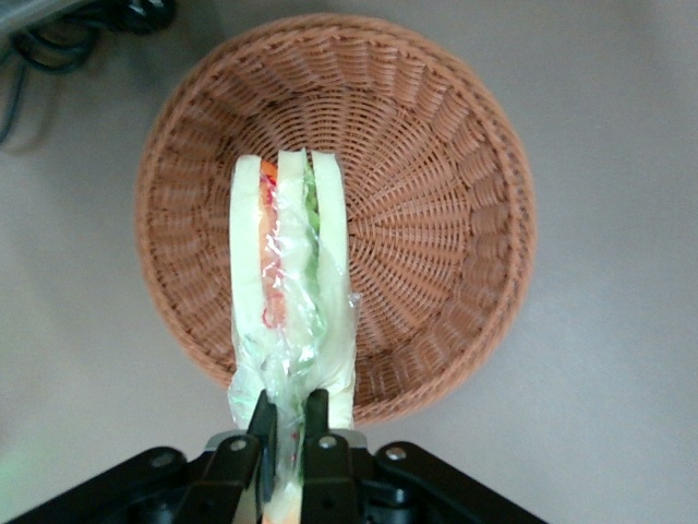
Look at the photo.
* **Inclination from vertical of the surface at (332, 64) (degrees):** 30°
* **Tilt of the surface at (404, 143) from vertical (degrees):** 86°
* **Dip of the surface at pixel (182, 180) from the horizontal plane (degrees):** 60°
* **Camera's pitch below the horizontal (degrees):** 76°
